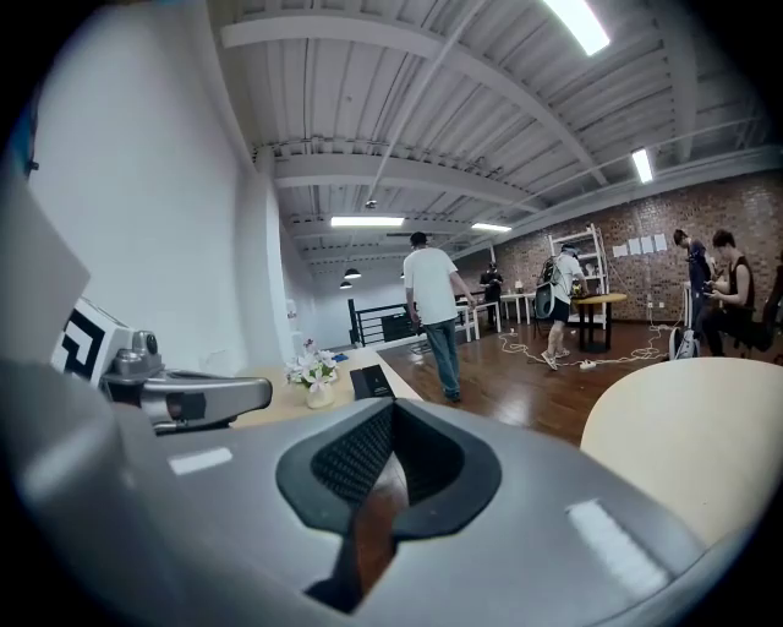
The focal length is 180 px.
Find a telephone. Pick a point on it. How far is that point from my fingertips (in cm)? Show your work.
Where the fingertips would meet: at (385, 395), depth ≈ 10.7 cm
Telephone: at (370, 381), depth ≈ 59.6 cm
Ahead = object depth - fingertip depth = 59.6 - 10.7 = 48.9 cm
Right of the fingertips ≈ -8.3 cm
Down from the fingertips ≈ 19.4 cm
Straight-line distance = sqrt(ahead^2 + right^2 + down^2) = sqrt(48.9^2 + (-8.3)^2 + 19.4^2) = 53.3 cm
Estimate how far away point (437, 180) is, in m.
2.272
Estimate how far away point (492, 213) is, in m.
3.979
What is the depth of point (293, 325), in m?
2.213
